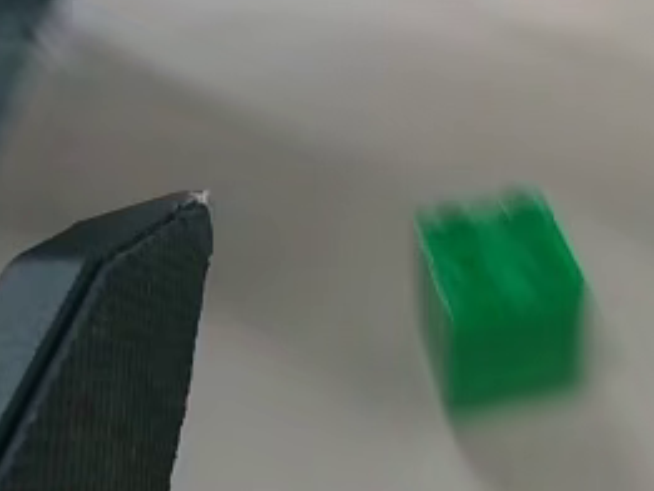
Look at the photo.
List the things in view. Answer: A dark gripper finger and a green block are in view on a pale grey surface.
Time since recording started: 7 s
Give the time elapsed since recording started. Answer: 7 seconds
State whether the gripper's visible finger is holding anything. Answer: No, it's holding nothing.
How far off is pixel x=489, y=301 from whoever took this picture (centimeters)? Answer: Maybe 20.8cm.
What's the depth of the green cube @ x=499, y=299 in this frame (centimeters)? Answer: Around 20.8cm.
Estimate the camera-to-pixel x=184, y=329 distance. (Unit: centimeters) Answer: About 9.7cm.
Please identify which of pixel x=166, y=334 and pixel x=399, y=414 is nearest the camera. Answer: Pixel x=166, y=334 is nearer.
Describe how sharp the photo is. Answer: The photo is quite blurry, especially on the right side.
